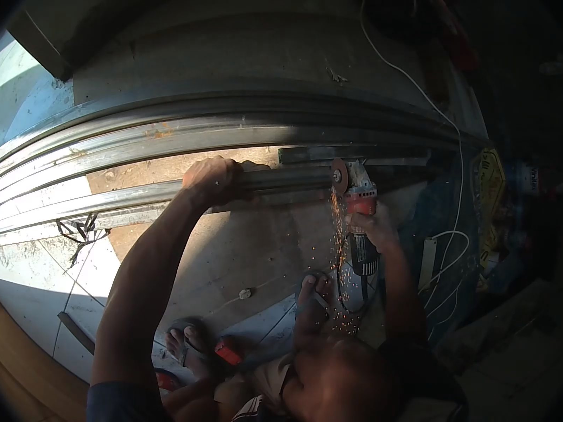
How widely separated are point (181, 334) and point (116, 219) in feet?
0.952

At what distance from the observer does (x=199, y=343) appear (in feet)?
1.346

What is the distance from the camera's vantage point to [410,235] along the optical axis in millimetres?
647

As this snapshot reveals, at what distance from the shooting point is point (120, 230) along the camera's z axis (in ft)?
1.185

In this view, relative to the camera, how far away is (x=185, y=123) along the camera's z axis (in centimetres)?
37.9

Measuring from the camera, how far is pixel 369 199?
0.415 metres

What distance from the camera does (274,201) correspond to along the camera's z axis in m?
0.451

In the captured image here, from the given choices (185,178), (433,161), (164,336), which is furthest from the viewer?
(433,161)

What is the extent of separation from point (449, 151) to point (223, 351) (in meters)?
1.192

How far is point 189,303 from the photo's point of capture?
435mm

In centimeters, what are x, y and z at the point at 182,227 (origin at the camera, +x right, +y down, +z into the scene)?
(-13.3, 2.2, 26.9)

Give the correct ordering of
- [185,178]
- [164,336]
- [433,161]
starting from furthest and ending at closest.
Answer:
[433,161] > [164,336] > [185,178]

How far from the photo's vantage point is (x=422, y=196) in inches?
26.69

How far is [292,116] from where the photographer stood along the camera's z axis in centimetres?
46.0

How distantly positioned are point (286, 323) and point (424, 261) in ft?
2.011

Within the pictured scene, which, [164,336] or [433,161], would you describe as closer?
[164,336]

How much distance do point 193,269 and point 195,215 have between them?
0.198 m

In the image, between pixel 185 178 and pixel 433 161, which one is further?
pixel 433 161

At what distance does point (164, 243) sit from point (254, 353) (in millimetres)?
468

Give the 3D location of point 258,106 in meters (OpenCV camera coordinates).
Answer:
(-0.050, -0.226, 0.428)

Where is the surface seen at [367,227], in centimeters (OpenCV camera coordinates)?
(16.5, 3.1, 39.2)

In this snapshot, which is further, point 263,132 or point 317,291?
point 317,291

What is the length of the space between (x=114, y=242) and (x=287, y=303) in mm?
460
